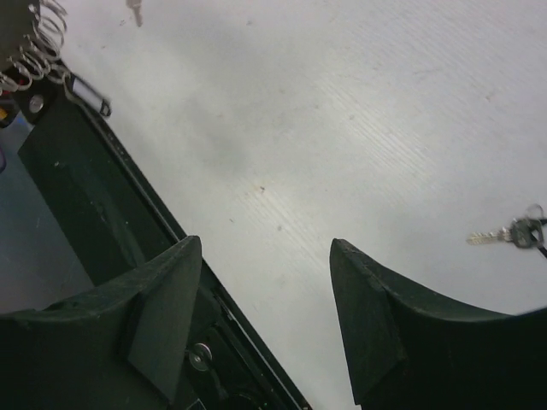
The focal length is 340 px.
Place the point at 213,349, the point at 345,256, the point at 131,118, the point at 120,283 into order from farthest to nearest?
the point at 131,118 → the point at 213,349 → the point at 345,256 → the point at 120,283

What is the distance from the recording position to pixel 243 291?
364mm

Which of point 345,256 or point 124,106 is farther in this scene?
point 124,106

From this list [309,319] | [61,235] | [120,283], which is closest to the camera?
[120,283]

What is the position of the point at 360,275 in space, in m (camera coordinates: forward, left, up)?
(0.102, -0.027, -0.022)

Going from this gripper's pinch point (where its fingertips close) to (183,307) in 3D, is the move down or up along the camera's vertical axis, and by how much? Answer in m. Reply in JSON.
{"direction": "down", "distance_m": 0.018}

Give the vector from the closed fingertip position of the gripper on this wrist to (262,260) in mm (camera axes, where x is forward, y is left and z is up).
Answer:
(207, 7, -41)

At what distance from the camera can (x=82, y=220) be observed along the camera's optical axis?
1.517ft

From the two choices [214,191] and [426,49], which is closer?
[426,49]

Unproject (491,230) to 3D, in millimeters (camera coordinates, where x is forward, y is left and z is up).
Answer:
(276, -183, -22)

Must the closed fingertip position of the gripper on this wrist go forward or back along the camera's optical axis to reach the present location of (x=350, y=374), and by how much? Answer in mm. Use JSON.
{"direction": "back", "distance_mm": 35}

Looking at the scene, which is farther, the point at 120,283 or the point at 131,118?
the point at 131,118

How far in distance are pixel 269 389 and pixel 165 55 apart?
40.9cm

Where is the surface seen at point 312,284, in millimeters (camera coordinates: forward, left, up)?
(334, -40, -80)

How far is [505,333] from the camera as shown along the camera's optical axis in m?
0.044

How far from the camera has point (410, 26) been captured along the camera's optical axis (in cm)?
31.0

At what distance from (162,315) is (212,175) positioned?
0.298 metres

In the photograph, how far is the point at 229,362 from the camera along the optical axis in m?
0.352

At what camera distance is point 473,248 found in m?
0.281

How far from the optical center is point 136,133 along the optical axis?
0.434m

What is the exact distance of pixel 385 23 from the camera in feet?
1.047

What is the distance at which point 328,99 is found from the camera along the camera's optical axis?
337mm

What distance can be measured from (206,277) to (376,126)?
0.800ft

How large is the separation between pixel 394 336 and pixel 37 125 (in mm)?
600

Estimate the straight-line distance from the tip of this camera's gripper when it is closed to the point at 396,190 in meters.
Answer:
0.199

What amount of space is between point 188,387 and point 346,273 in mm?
337

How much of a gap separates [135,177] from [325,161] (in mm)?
249
